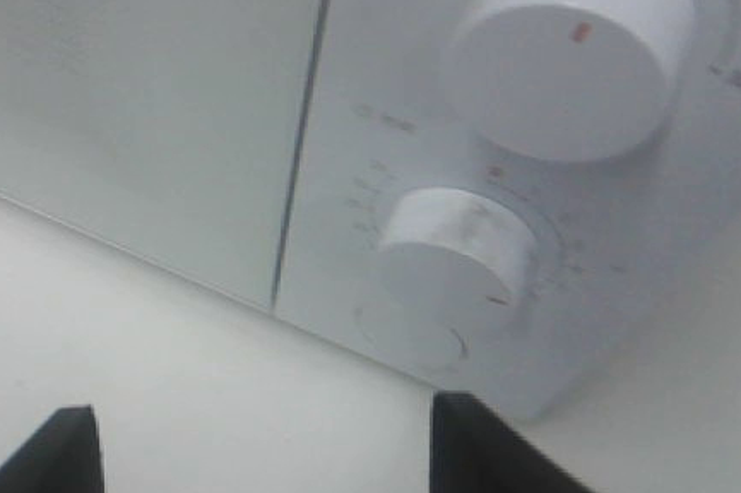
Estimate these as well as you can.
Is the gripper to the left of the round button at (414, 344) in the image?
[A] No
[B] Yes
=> B
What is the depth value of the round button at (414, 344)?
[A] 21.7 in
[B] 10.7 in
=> B
